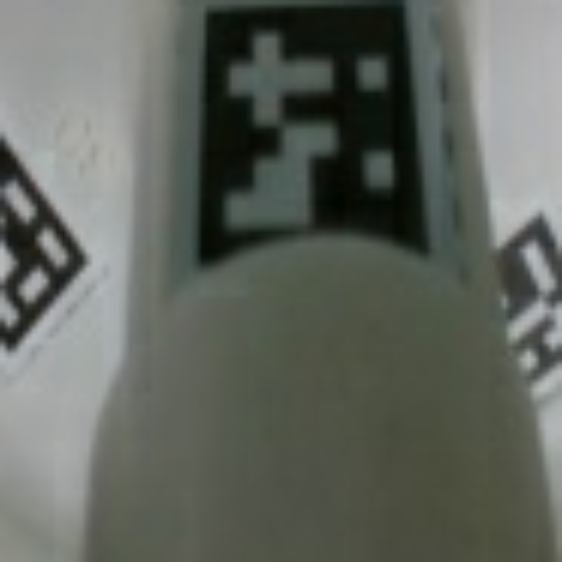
I'd like to know which is nearer the camera: the spot at (93, 419) or the spot at (45, 148).
the spot at (45, 148)
I'd like to know which is nearer the camera: the spot at (81, 21) or the spot at (45, 552).
the spot at (81, 21)
camera to the spot at (75, 172) distance pls
Report lengths in cm.
roughly 14.7 cm
